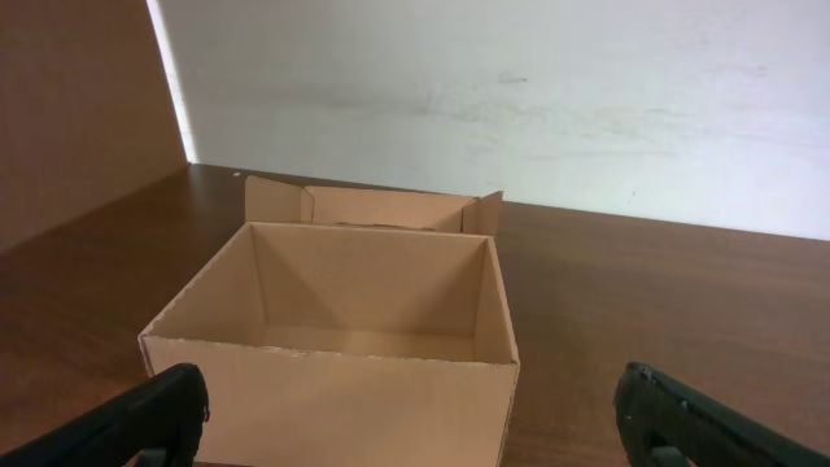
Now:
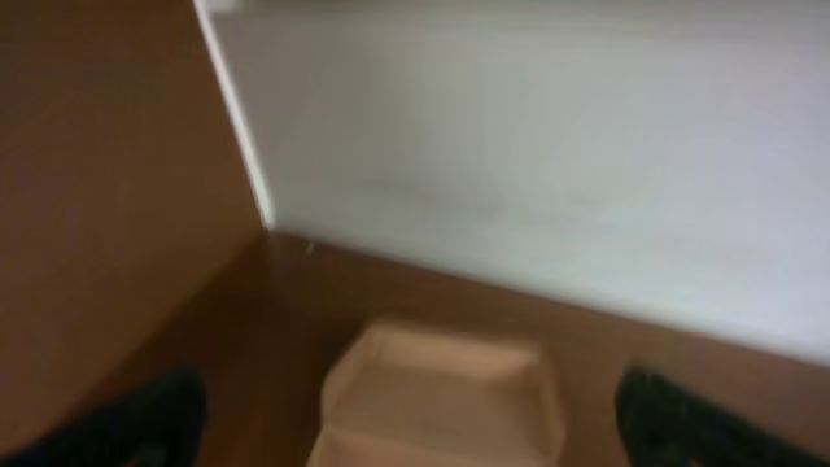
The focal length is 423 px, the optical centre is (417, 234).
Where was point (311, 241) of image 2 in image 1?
[237, 170]
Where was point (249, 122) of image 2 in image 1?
[175, 39]
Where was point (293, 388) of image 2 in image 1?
hidden
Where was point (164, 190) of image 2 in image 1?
[69, 66]
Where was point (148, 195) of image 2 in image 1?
[49, 63]
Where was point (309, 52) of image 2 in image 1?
out of view
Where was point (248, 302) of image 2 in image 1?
[161, 208]
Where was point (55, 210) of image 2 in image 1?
out of view
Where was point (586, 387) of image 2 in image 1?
[527, 247]
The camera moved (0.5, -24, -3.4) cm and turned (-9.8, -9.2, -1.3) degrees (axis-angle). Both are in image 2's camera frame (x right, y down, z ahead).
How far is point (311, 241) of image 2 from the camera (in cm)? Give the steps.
Match in image 1: (237, 170)
Lens distortion: small
Without the rotation = (237, 170) rotated by (9.8, 9.2, 1.3) degrees = (309, 95)
Parallax in y = 95 − 241 = -146 px
Pixels from centre = 95 − 234 = -139 px
Depth = (focal length × move down − pixels from centre × move ahead) ÷ parallax = (423 × (-24) − (-139) × (-3.4)) ÷ (-146) = (-10152 − 472.6) ÷ (-146) = -10624.6 ÷ (-146) = 72.8 cm
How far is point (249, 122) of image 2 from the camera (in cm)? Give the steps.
Match in image 1: (175, 39)
Lens distortion: small
Without the rotation = (175, 39) rotated by (9.8, 9.2, 1.3) degrees = (245, -42)
Parallax in y = -42 − 122 = -164 px
Pixels from centre = -42 − 234 = -276 px
Depth = (focal length × move down − pixels from centre × move ahead) ÷ parallax = (423 × (-24) − (-276) × (-3.4)) ÷ (-164) = (-10152 − 938.4) ÷ (-164) = -11090.4 ÷ (-164) = 67.6 cm
